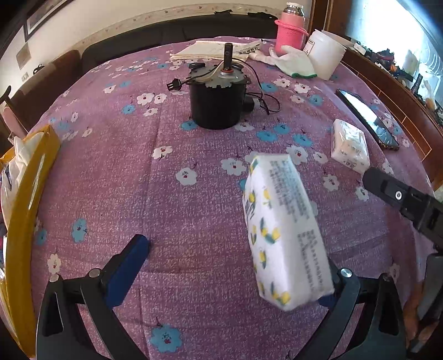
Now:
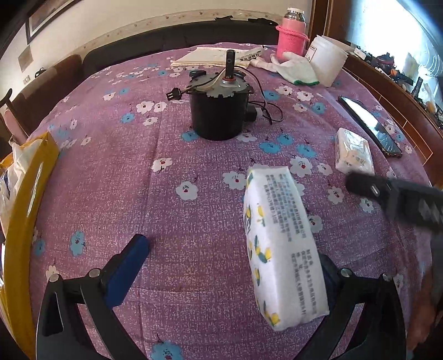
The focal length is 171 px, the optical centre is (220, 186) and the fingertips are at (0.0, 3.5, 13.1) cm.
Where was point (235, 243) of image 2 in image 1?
[232, 226]
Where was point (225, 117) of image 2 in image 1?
[223, 107]
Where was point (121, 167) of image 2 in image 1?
[123, 156]
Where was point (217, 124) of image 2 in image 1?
[215, 114]
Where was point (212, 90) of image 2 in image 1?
[211, 81]
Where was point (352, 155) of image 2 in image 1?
[348, 145]
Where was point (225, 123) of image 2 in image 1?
[223, 113]
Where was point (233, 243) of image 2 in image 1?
[230, 225]
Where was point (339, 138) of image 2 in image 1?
[335, 129]
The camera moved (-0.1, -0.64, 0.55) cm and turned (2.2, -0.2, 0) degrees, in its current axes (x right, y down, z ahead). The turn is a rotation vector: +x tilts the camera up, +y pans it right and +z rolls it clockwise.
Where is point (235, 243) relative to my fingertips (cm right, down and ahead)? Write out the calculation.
Same point in image 1: (232, 226)
Lens distortion: too large to triangulate
Depth ≈ 11.2 cm
Right of the camera ≈ 1.0 cm
Down from the camera ≈ 3.9 cm
From the fingertips = (right, down, depth) − fingertips = (1.0, 3.9, 11.2) − (0.0, 3.5, 13.1) = (1.0, 0.4, -1.9) cm
Would the fingertips close on that exact spot? yes
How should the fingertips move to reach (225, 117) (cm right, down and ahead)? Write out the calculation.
Same point in image 1: (223, 107)
Lens distortion: small
Without the rotation = (223, 107) rotated by (-2.2, 0.2, 0) degrees = (224, 115)
Shift in y = 115 − 117 = -2 px, too small to triangulate
Depth ≈ 15.0 cm
Right of the camera ≈ 0.5 cm
Down from the camera ≈ -6.4 cm
From the fingertips = (right, down, depth) − fingertips = (0.5, -6.4, 15.0) − (0.0, 3.5, 13.1) = (0.5, -9.9, 1.9) cm
Would the fingertips close on that exact spot? no
